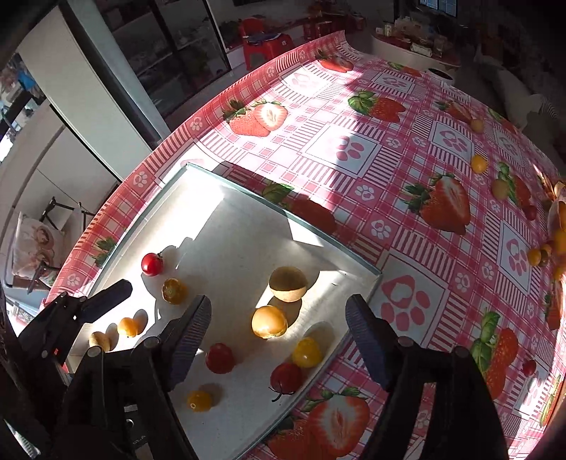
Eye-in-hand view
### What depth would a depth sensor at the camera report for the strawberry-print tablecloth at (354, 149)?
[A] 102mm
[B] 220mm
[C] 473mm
[B] 220mm

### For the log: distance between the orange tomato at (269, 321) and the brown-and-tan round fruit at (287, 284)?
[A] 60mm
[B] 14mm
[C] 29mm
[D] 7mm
[C] 29mm

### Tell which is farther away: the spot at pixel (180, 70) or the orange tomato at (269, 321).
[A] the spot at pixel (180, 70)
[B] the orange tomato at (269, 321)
[A] the spot at pixel (180, 70)

